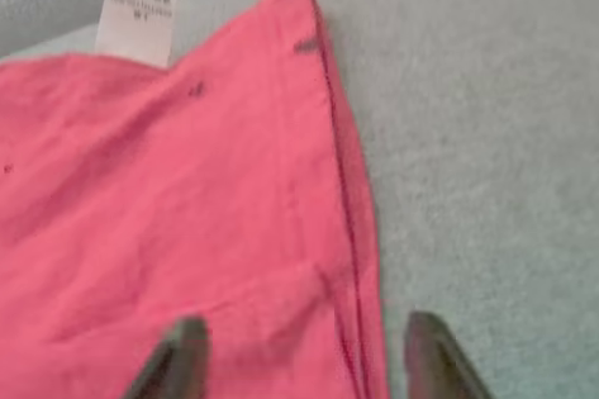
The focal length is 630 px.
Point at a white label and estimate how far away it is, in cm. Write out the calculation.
Position in the image: (138, 1)
Edge pixels: (102, 10), (174, 23)
Size in pixels = sqrt((174 - 102)^2 + (23 - 10)^2) = 73 px
Real size: about 2.6 cm
Depth = focal length * real size / size in pixels = 630 * 2.6 / 73 = 22.4 cm
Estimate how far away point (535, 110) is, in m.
0.17
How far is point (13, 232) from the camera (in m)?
0.19
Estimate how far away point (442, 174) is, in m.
0.17
